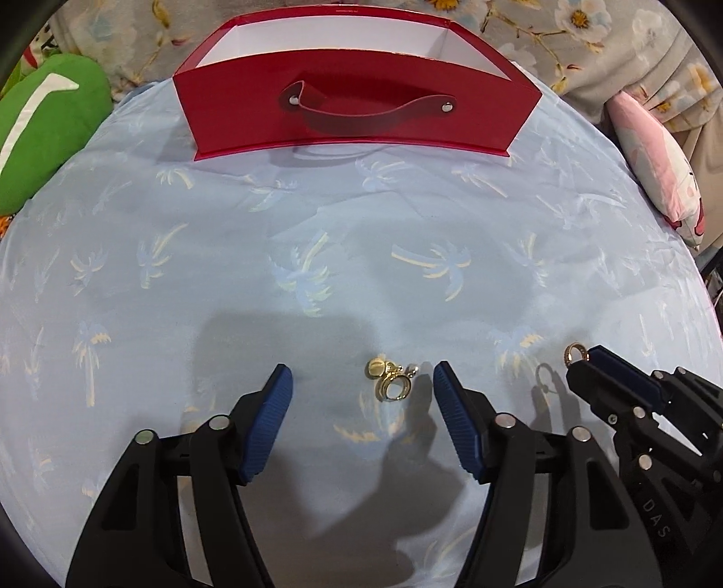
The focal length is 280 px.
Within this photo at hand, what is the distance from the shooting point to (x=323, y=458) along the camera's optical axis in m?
0.107

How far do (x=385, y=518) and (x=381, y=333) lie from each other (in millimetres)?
92

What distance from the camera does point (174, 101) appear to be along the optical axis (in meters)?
0.255

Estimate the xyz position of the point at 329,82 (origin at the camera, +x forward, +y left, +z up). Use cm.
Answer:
(16.8, 2.5, 16.2)

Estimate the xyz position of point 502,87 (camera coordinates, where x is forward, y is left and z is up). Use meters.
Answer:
(0.172, -0.125, 0.183)

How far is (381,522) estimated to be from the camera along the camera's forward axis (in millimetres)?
94

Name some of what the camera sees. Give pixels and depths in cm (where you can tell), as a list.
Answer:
- small gold cluster earring (391,382): 12.7 cm
- soft green cushion (45,127)
- light blue cloth (316,217): 17.4 cm
- strap handle (369,124): 17.9 cm

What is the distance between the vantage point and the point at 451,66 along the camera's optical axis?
158 mm

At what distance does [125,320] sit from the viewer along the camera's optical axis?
0.124m

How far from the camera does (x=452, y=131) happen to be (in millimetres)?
227

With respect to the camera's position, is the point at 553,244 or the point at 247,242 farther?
the point at 553,244

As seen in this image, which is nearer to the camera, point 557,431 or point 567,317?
point 557,431

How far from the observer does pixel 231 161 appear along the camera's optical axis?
7.87 inches

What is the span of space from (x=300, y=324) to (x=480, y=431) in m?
0.097

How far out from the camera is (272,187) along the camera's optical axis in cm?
18.5

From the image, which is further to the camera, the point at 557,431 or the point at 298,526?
the point at 557,431

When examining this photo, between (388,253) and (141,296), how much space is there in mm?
158

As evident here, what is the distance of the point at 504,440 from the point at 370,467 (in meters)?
0.066
